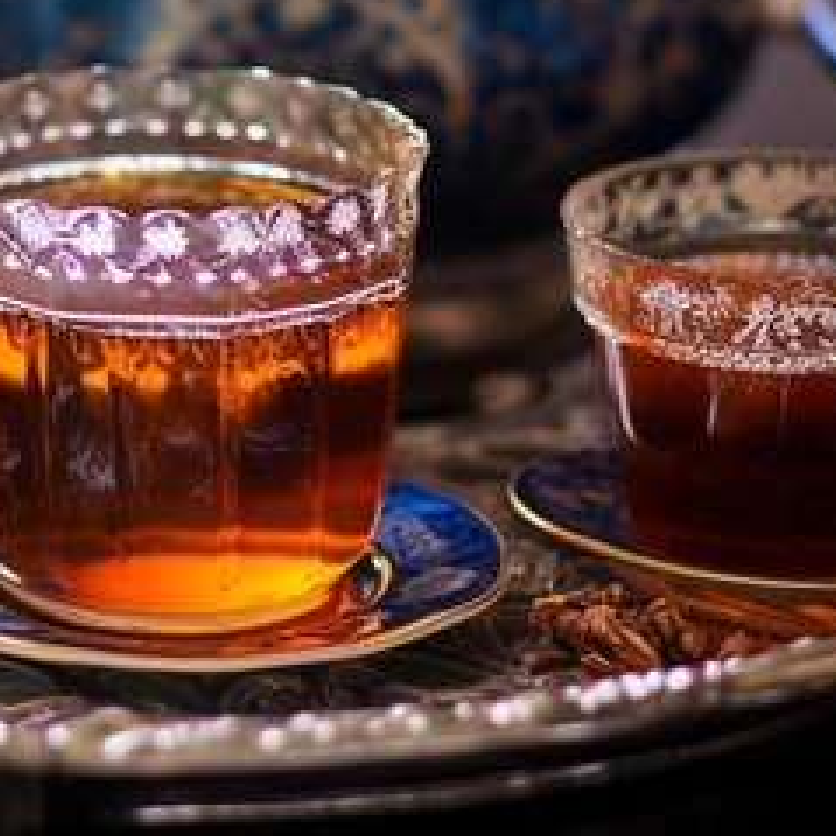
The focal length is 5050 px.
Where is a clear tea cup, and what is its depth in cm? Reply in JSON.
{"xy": [813, 351], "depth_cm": 88.6}
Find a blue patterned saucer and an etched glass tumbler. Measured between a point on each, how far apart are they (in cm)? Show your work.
Blue patterned saucer: at (355, 624), depth ≈ 87.6 cm
Etched glass tumbler: at (159, 337), depth ≈ 86.5 cm
Difference in the image plane ≈ 6.1 cm
Depth difference = 87.6 − 86.5 = 1.1 cm
Straight-line distance = √(difference in the image plane² + depth difference²) = √(6.1² + 1.1²) = 6.2 cm
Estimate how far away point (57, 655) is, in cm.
86.1
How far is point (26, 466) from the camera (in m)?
0.882
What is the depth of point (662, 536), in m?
0.914
